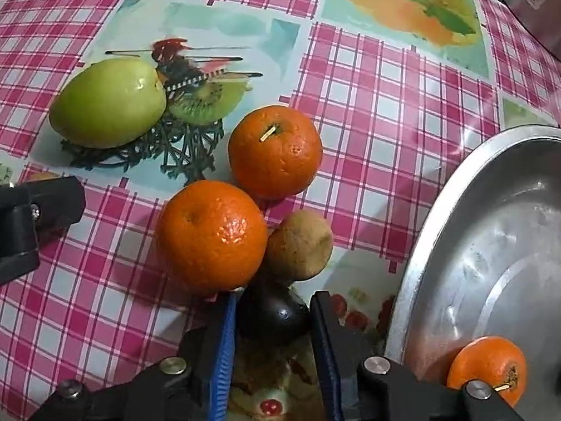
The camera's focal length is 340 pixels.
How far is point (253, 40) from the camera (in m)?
0.168
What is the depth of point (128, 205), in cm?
14.1
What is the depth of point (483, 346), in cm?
11.3
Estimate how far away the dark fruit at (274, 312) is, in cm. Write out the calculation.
Real size ≈ 2.2 cm
Endpoints: (260, 342), (287, 286)
Size in pixels = √((287 - 260)² + (342 - 286)²) = 62 px
Distance = focal length · real size / size in pixels = 340 · 2.2 / 62 = 12.1 cm
